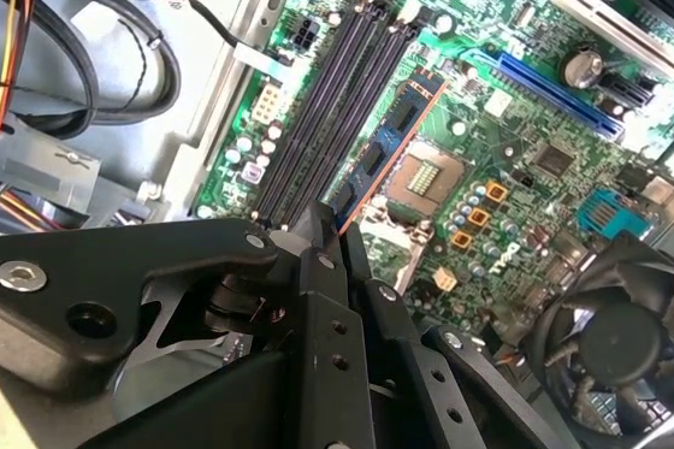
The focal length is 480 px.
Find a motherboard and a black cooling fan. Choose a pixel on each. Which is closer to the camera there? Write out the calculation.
Motherboard: pixel (490, 116), depth ≈ 27.8 cm
Black cooling fan: pixel (616, 343), depth ≈ 23.9 cm
Depths: 23.9 < 27.8
Answer: black cooling fan
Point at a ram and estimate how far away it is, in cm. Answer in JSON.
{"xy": [388, 139], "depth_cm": 14.6}
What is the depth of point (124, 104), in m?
0.279
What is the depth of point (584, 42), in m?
0.260
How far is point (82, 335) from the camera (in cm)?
6.6
